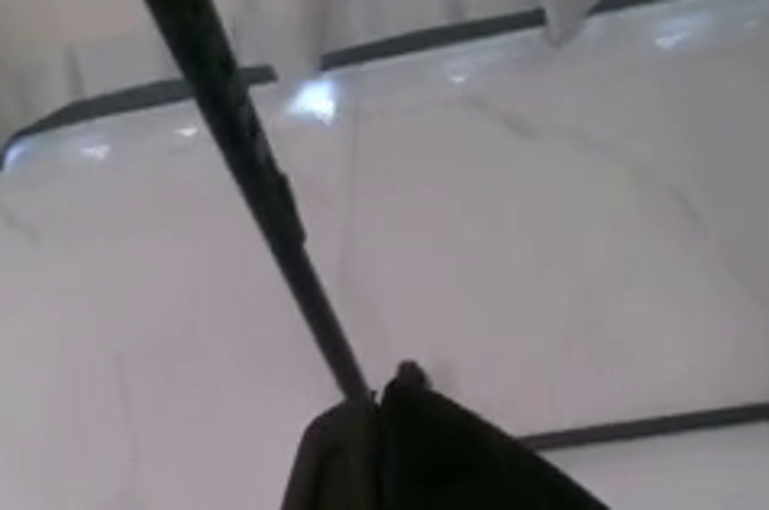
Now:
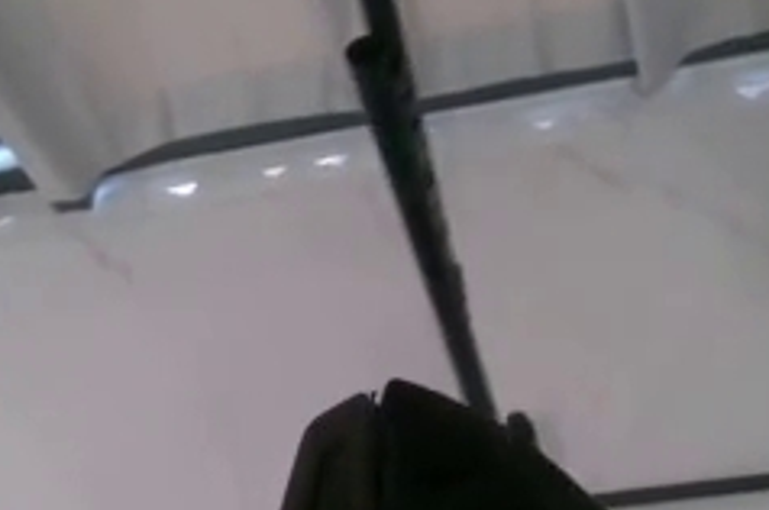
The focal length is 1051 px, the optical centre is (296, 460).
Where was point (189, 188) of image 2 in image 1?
[102, 150]
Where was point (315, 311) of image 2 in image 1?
[216, 268]
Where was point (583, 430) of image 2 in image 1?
[479, 379]
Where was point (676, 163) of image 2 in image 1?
[583, 112]
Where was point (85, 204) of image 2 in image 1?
out of view
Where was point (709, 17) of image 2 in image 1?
out of view
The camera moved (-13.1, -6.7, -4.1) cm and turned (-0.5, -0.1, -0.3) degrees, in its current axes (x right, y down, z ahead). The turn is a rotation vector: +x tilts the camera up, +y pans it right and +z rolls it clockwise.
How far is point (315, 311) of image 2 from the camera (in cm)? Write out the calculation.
Match in image 1: (216, 268)
Lens distortion: small
Without the rotation = (216, 268) rotated by (0.5, 0.1, 0.3) degrees = (219, 258)
Parallax in x = 219 − 315 = -96 px
Pixels from centre = 219 − 296 = -77 px
Depth = (focal length × move right − pixels from centre × move ahead) ÷ parallax = (1051 × (-13.1) − (-77) × (-4.1)) ÷ (-96) = (-13768.1 − 315.7) ÷ (-96) = -14083.8 ÷ (-96) = 146.7 cm
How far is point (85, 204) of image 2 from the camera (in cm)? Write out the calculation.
Match in image 1: out of view, so can't triangulate
Estimated depth ≈ 168.4 cm
